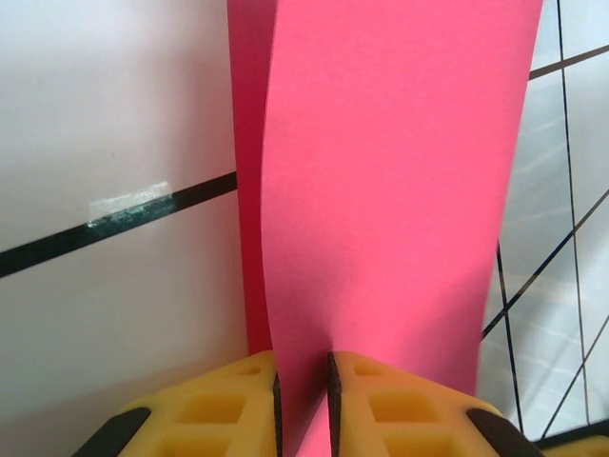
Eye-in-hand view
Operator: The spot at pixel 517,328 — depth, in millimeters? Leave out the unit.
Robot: 188
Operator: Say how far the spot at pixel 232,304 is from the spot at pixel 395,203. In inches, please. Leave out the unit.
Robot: 2.2
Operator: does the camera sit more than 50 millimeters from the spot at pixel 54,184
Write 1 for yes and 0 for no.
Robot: 1
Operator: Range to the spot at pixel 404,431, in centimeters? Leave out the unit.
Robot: 5.8
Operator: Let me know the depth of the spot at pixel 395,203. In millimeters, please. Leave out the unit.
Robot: 110
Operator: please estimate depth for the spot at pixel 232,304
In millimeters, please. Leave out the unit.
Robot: 88
